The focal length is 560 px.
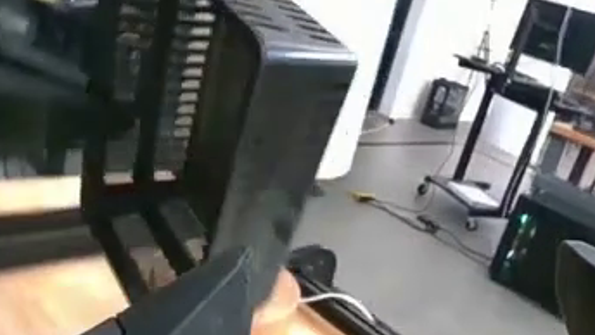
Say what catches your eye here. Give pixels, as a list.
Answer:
- basket [210, 83]

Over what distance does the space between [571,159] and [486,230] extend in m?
0.745

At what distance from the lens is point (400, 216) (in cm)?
307.3

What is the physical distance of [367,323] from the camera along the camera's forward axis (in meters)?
0.535

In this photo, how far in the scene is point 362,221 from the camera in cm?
288.5

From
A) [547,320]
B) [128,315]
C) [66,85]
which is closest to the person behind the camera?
[128,315]

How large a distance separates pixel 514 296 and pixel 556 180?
0.599m

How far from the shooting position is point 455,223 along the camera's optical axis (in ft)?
10.488

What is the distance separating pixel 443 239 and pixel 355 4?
2681 mm

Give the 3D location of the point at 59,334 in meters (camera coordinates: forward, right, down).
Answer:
(0.451, -0.181, 0.128)

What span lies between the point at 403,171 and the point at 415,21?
1260 millimetres

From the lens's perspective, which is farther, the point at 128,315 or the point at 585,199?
the point at 585,199

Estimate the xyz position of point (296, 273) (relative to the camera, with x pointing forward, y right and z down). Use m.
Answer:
(0.584, 0.001, 0.110)

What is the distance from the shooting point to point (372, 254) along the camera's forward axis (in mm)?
2571

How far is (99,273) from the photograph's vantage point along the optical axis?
1.743 ft

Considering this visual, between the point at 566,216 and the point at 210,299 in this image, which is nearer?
the point at 210,299

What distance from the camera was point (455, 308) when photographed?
2339 mm

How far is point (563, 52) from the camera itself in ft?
7.966
